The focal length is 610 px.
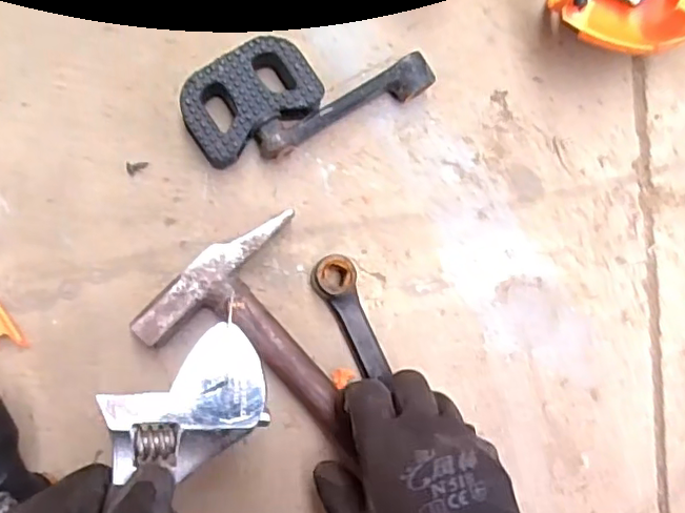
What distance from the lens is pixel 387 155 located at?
42.5cm

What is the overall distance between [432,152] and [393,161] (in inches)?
1.14

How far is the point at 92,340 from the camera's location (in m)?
0.383

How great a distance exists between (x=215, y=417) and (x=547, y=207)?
10.84 inches

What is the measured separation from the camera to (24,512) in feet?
0.840

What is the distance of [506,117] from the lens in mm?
443

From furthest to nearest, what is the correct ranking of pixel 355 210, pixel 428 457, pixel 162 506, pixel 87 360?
pixel 355 210 > pixel 87 360 > pixel 428 457 > pixel 162 506

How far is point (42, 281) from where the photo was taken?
0.387 m

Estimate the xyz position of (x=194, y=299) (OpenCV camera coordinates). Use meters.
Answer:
(-0.092, 0.026, 0.376)

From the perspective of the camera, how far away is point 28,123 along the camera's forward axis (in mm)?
394

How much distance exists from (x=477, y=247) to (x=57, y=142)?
290 millimetres

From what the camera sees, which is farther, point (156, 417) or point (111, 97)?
point (111, 97)

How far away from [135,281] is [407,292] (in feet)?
0.592

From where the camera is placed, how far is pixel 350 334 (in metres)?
0.398

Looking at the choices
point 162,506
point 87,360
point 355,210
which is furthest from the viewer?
point 355,210

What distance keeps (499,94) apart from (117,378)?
0.325 m

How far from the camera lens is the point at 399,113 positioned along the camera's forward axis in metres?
0.430

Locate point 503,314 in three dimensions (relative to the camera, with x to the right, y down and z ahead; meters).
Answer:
(0.111, 0.040, 0.425)

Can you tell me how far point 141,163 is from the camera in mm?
399

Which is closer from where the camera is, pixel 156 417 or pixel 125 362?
pixel 156 417

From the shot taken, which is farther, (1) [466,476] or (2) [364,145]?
(2) [364,145]

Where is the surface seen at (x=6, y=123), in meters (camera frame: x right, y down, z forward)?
(-0.219, -0.087, 0.392)

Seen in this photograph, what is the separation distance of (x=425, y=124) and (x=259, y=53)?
12.5 centimetres
